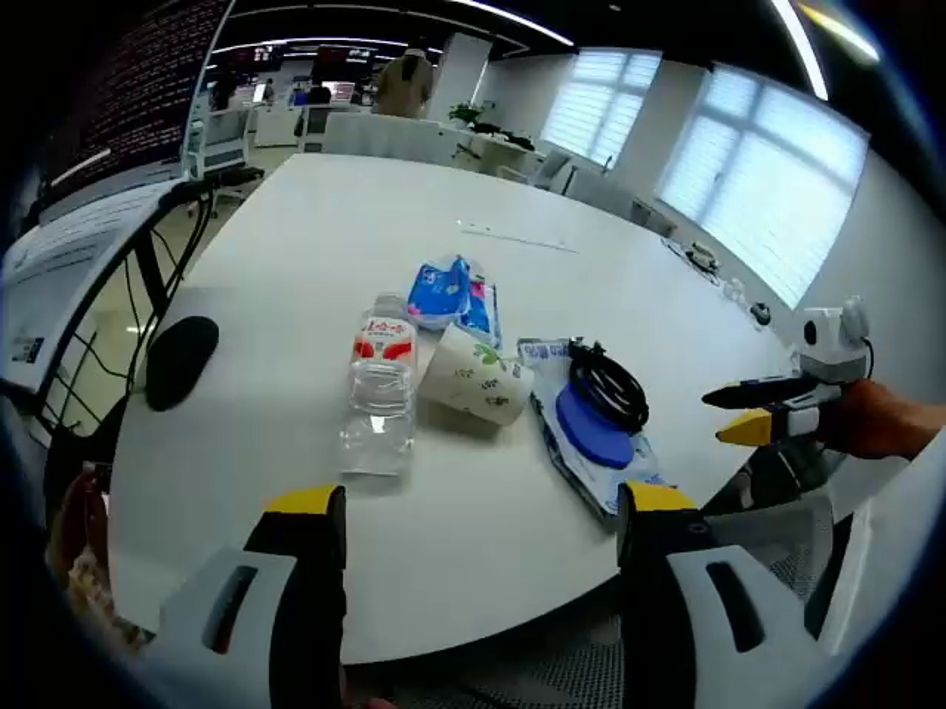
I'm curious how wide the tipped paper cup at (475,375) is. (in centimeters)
7.9 centimeters.
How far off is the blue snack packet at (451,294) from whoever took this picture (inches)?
14.6 inches.
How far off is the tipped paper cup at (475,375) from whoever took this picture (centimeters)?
22.8 centimeters.
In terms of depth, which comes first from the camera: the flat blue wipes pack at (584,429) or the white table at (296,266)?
The flat blue wipes pack.
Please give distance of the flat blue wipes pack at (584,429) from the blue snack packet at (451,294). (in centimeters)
21.6 centimeters.
